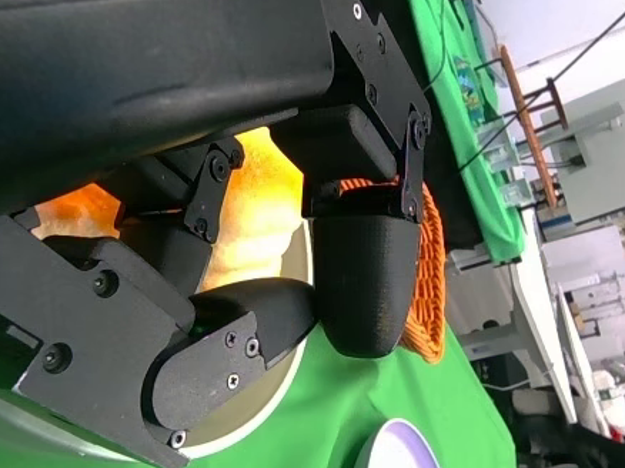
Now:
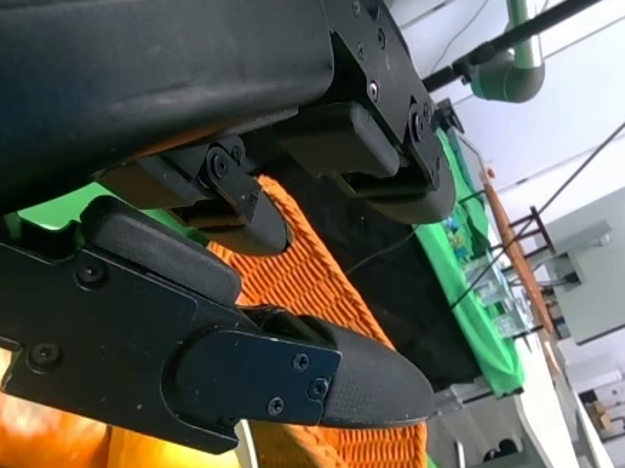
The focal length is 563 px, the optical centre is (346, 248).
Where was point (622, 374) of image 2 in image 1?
[601, 278]
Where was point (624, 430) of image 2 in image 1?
[594, 330]
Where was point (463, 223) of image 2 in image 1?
[476, 88]
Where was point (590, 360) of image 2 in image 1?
[571, 263]
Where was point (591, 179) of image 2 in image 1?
[605, 66]
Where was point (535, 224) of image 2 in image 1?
[549, 96]
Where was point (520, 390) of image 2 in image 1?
[517, 259]
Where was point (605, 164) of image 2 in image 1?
[622, 51]
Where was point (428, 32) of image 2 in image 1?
out of view
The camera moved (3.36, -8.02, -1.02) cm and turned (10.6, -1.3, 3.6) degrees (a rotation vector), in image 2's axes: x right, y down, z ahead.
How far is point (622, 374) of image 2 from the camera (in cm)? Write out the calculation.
Same point in image 1: (601, 278)
Lens distortion: small
Without the rotation = (601, 278) rotated by (-10.6, 1.3, -3.6) degrees = (628, 368)
Shift in x = 628 - 622 = 6 px, too small to triangulate
Depth by eye ~ 511.7 cm
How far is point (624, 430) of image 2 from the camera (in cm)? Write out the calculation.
Same point in image 1: (594, 330)
Lens distortion: small
Without the rotation = (594, 330) rotated by (-10.6, 1.3, -3.6) degrees = (629, 425)
Shift in x = 629 - 624 = 5 px, too small to triangulate
Depth by eye ~ 502.1 cm
